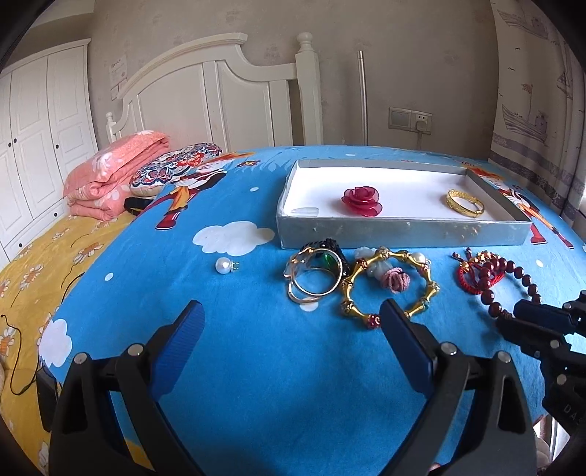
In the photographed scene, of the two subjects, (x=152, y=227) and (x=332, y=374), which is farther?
(x=152, y=227)

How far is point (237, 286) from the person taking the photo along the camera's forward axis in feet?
0.563

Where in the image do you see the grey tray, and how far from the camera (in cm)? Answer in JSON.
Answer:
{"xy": [403, 229], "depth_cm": 17.8}

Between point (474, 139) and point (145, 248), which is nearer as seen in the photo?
point (145, 248)

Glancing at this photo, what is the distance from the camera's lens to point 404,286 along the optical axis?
0.452ft

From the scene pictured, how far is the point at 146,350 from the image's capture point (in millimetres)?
65

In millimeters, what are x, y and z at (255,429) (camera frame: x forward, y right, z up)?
(85, -19, -96)

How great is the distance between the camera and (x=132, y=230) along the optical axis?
270 millimetres

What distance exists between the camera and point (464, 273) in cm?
15.2

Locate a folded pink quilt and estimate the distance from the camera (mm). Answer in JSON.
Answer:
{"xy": [114, 172], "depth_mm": 733}

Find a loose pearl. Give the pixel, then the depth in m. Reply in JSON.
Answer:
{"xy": [224, 264], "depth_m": 0.180}

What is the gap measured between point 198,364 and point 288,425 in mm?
66

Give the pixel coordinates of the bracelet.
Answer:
(514, 270)

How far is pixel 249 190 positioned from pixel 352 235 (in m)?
0.191

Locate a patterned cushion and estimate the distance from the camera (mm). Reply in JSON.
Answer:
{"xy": [172, 168], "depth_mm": 624}

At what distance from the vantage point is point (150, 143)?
3.030ft

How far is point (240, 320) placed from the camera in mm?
145

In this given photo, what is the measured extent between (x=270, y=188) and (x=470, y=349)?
0.309 meters

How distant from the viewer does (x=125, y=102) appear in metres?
0.976

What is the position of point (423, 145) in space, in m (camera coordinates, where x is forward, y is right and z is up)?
(0.734, 0.522, 0.380)

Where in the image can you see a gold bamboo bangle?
(425, 273)

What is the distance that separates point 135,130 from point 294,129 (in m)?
1.091

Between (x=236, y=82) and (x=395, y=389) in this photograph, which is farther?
(x=236, y=82)
